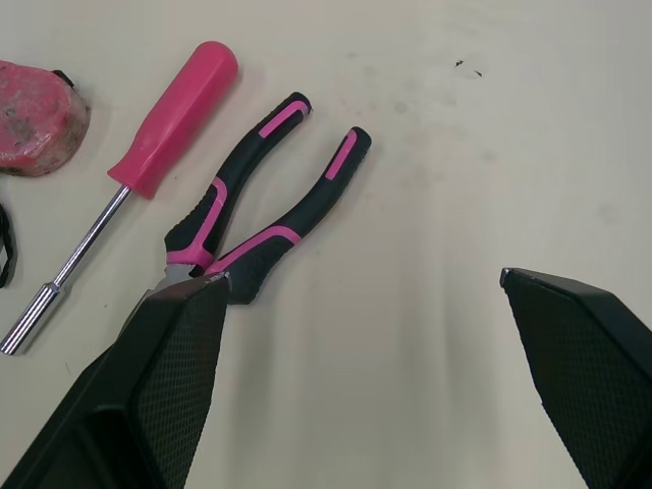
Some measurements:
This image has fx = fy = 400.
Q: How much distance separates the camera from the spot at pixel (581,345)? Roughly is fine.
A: Depth: 7 cm.
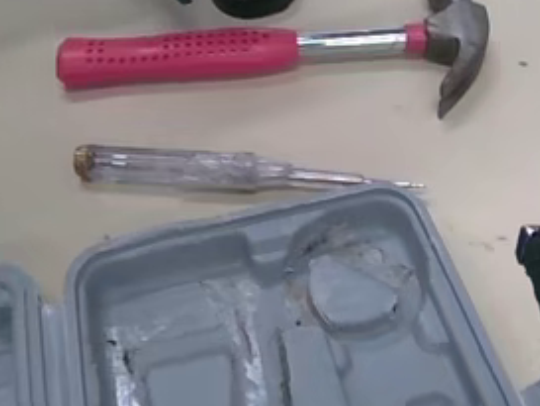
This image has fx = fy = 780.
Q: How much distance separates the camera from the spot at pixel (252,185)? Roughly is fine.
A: Depth: 29 cm.
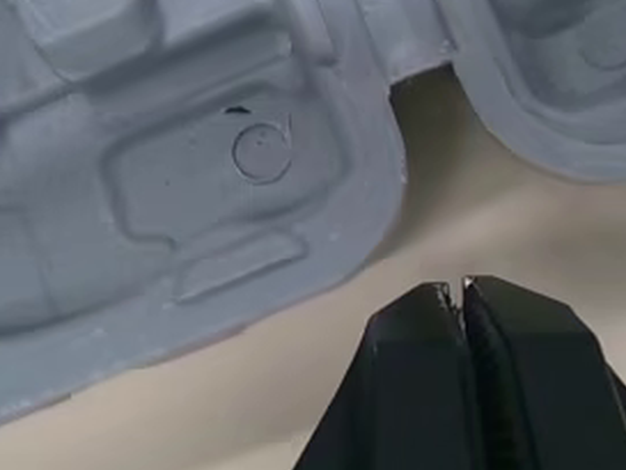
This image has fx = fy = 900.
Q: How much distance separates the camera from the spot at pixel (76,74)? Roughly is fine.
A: Depth: 12 cm.
